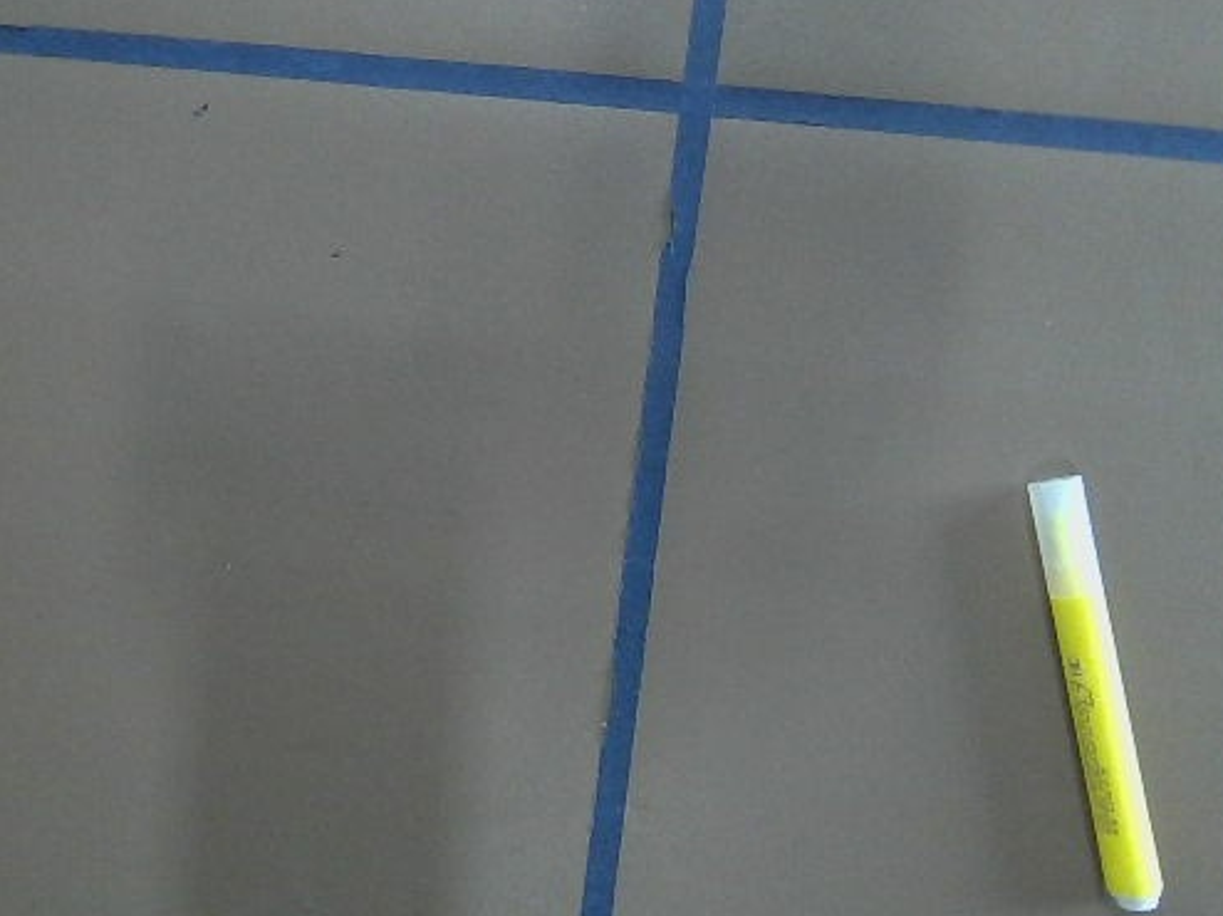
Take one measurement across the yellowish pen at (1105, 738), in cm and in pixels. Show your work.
Real size ≈ 13.4 cm
Opposite edges: (1055, 478), (1138, 908)
Size in the image = √((1138 − 1055)² + (908 − 478)²) = 438 px
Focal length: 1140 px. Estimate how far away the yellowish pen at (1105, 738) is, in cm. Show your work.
Distance from the camera = focal length × real size ÷ size in the image = 1140 × 13.4 ÷ 438 = 34.9 cm
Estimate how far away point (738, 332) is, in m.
0.36
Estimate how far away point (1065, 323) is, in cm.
35.4
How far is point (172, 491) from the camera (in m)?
0.38
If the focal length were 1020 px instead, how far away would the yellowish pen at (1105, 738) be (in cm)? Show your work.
Distance from the camera = focal length × real size ÷ size in the image = 1020 × 13.4 ÷ 438 = 31.2 cm
